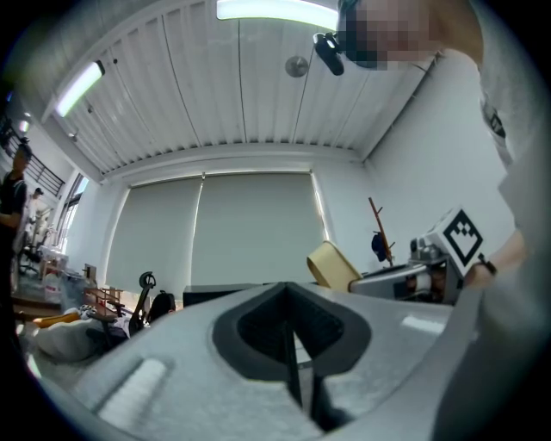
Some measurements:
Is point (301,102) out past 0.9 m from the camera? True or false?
True
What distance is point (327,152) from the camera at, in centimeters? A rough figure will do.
210 cm
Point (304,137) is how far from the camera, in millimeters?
1931 mm
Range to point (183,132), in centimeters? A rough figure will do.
149 cm
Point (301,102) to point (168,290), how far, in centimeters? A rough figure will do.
307 cm
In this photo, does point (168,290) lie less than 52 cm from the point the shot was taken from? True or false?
False
